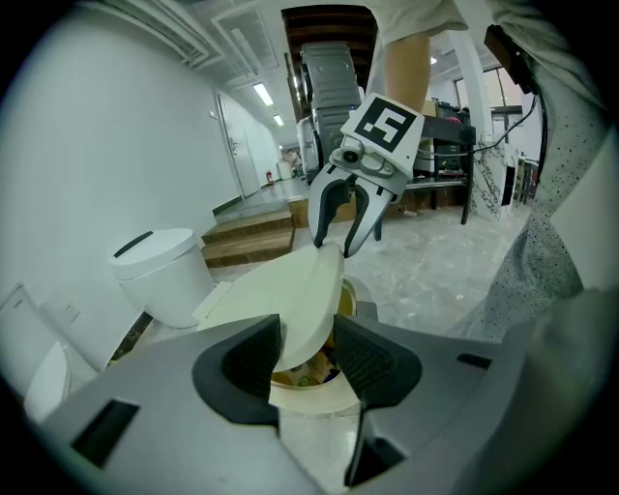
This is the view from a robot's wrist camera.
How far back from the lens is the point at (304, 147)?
About 216 centimetres.
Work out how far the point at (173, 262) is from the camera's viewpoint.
49 centimetres, roughly.
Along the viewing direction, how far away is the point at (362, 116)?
About 13 centimetres from the camera.
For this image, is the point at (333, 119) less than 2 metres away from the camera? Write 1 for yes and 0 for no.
1
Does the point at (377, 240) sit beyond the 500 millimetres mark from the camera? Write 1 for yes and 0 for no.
1
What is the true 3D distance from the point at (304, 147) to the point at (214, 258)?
It's about 215 centimetres.
